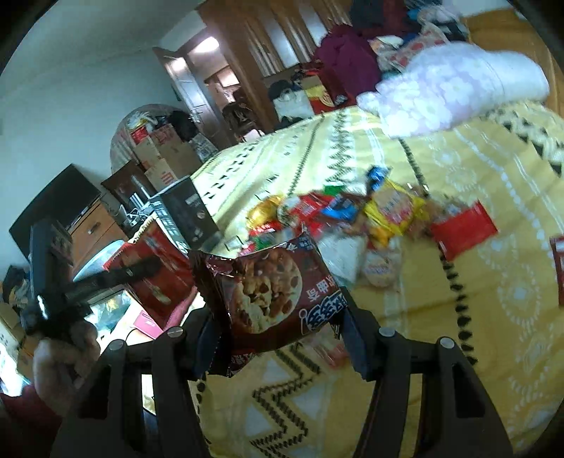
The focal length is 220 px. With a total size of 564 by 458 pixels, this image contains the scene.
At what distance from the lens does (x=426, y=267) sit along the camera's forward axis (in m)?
0.243

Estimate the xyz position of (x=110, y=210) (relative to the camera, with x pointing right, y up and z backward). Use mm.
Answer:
(-1470, 209, -1430)

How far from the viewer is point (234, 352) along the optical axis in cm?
8.3

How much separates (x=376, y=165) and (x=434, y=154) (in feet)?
0.530

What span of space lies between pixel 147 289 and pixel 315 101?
1.760 meters

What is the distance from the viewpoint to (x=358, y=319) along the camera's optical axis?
0.268 feet

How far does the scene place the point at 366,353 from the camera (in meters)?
0.063

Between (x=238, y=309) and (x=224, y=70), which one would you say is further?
(x=224, y=70)

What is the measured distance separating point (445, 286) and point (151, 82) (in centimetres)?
314.7

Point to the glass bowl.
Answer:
(95,261)

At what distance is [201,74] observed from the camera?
2.436 m

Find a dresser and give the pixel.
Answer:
(92, 229)

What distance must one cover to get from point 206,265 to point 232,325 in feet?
0.090

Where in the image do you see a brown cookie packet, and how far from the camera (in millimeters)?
[271, 289], 90 millimeters

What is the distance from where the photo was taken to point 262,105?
1.919 meters

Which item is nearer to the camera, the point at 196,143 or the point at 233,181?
the point at 233,181

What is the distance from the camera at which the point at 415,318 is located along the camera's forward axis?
20.1cm

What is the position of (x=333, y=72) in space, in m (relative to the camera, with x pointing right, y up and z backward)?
(0.375, 1.176, -1.206)

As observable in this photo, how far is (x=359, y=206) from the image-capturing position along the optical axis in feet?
1.005

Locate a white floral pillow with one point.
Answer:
[455,88]

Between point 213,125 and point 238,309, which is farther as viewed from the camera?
point 213,125
